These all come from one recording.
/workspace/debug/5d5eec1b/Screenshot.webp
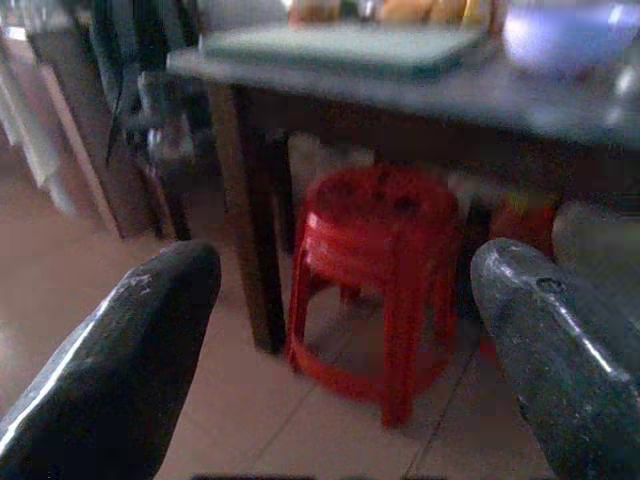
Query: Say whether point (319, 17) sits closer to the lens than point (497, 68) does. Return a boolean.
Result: False
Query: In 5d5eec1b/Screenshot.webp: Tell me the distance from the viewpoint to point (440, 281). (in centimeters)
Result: 83.8 centimeters.
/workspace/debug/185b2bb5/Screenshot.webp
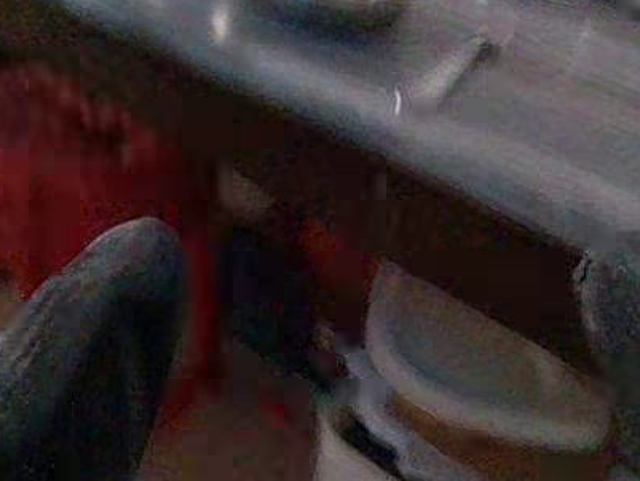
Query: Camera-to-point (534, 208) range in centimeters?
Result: 24.9 centimeters.
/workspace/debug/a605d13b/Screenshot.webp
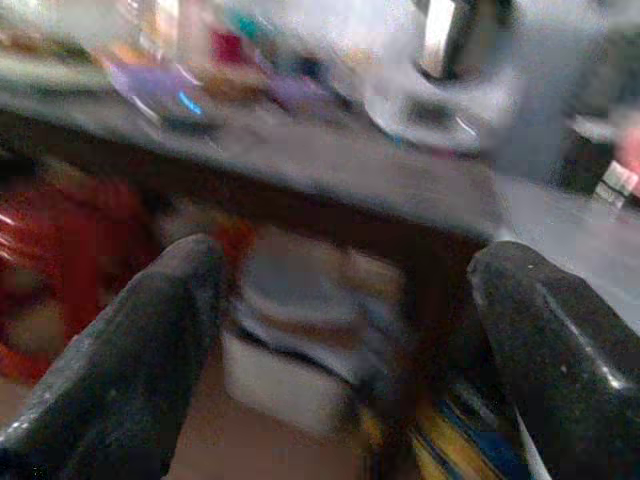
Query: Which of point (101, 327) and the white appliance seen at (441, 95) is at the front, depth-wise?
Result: Point (101, 327).
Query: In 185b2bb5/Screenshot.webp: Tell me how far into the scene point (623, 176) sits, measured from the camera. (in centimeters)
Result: 27.2 centimeters.
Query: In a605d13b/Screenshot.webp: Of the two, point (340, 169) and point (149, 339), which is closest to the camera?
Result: Point (149, 339).
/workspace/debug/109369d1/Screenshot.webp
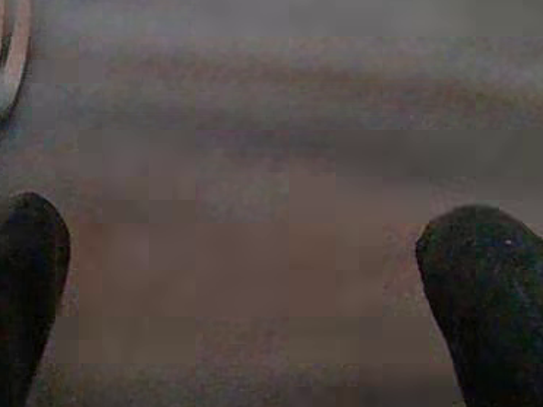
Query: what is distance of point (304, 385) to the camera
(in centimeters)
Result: 9.9 centimeters.
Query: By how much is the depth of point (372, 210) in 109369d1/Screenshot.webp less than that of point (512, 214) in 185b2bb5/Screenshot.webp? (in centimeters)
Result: 13.0 centimeters.
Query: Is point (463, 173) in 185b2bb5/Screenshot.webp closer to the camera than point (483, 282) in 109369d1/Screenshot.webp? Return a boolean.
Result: False
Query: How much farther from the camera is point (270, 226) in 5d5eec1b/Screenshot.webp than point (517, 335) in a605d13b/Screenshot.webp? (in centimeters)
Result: 71.1 centimeters.
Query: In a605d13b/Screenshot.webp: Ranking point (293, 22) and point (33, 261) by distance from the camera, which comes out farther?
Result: Point (293, 22).
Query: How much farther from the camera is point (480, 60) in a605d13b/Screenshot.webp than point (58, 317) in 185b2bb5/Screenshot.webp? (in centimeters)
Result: 71.2 centimeters.
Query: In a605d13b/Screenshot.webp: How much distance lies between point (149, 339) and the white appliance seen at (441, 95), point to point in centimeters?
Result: 84.7 centimeters.
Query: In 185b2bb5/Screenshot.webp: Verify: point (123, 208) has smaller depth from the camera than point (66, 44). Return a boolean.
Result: False
